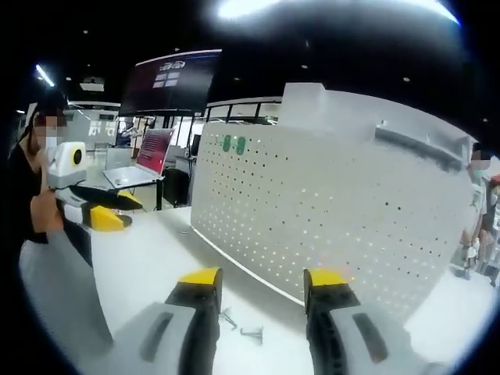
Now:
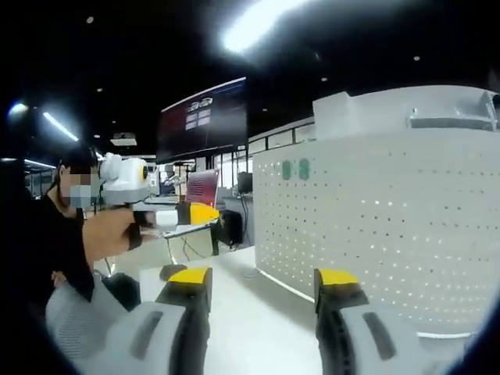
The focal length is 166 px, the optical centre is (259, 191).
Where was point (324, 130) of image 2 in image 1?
[288, 113]
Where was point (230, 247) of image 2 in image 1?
[174, 206]
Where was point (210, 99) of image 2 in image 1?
[183, 63]
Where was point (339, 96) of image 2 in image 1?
[314, 86]
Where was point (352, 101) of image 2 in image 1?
[326, 94]
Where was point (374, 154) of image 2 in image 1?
[300, 147]
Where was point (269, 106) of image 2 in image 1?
[241, 77]
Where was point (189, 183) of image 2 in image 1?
[144, 138]
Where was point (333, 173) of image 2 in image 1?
[263, 154]
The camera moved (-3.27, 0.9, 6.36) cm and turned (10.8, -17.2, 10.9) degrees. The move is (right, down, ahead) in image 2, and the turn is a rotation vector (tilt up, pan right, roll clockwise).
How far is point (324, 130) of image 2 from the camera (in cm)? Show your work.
In image 1: (288, 113)
Lens distortion: too large to triangulate
Estimated depth ~ 271.2 cm
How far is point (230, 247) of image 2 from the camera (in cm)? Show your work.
In image 1: (174, 206)
Lens distortion: too large to triangulate
Estimated depth ~ 258.2 cm
